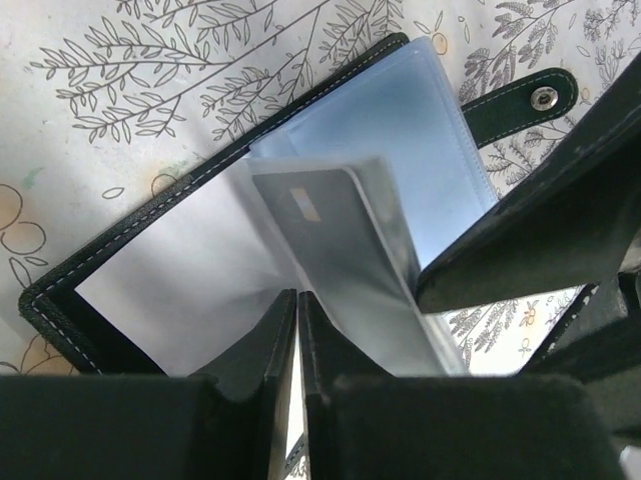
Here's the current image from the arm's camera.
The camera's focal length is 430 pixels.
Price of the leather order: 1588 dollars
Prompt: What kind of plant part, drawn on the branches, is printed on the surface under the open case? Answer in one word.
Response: Leaves

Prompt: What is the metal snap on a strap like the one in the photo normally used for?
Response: Fastening something shut

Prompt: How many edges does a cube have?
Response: Twelve edges

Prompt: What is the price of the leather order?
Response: The leather order costs 1588 dollars.

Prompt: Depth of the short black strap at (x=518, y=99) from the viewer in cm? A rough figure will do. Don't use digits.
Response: twenty centimetres

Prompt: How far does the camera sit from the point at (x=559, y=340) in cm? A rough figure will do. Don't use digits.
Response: twenty-five centimetres

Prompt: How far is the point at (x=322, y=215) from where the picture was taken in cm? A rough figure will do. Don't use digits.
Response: twelve centimetres

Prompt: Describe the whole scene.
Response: An open dark wallet or folder with pale stitching lies on a white surface printed with leafy branches and round fruit. Inside it are translucent plastic sleeves, a light blue area and a white area. Black gripper parts reach in from the right and the bottom of the view.

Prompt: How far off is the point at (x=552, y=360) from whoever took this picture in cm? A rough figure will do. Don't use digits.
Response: eight centimetres

